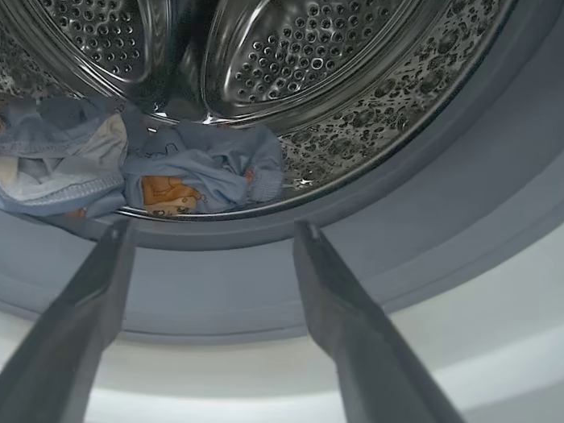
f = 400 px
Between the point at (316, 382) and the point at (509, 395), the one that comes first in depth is the point at (509, 395).
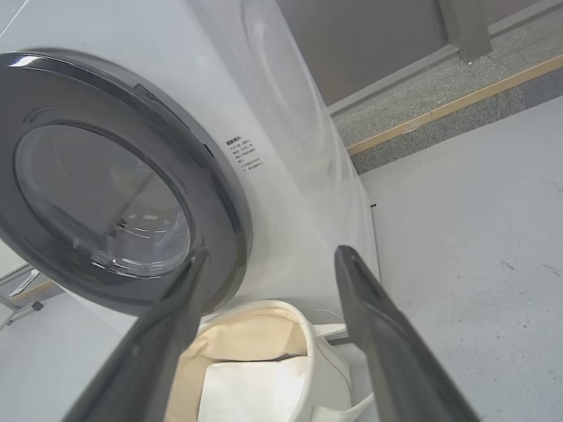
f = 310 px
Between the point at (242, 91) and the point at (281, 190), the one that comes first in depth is the point at (242, 91).
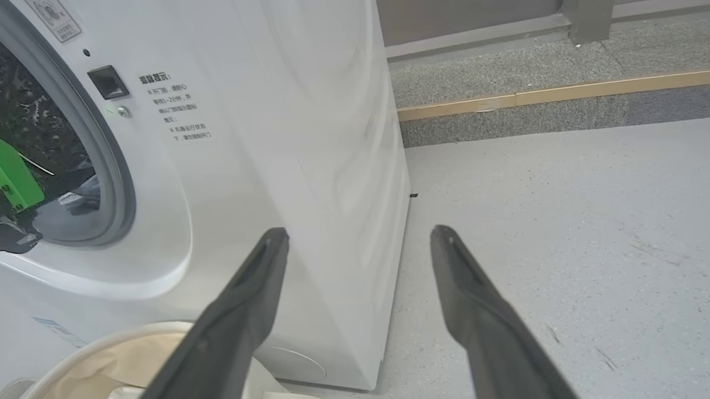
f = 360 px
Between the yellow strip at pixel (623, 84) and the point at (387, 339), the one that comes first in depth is the point at (387, 339).
